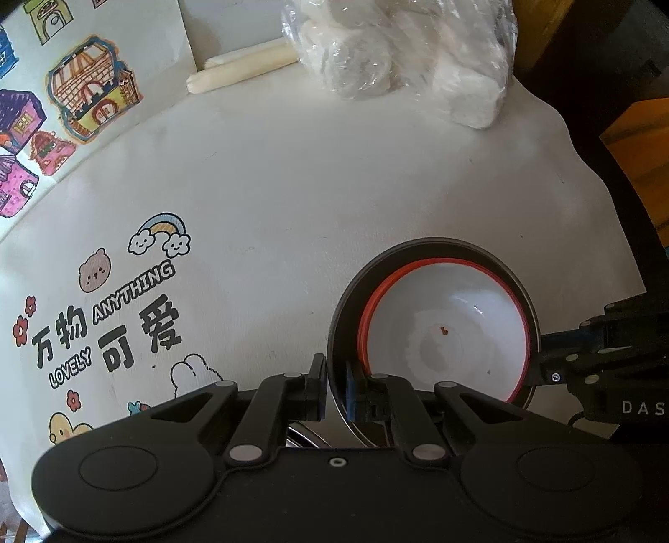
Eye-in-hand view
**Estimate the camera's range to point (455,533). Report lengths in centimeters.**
That's 3.7 cm.

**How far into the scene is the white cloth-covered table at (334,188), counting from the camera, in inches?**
Somewhere near 9.2 in.

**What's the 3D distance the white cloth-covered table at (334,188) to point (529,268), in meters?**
Straight line: 0.173 m.

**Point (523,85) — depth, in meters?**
The camera is 0.291 m from point (523,85).

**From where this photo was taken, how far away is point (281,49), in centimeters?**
Close to 24.1 cm.

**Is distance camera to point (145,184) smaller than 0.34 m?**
Yes.

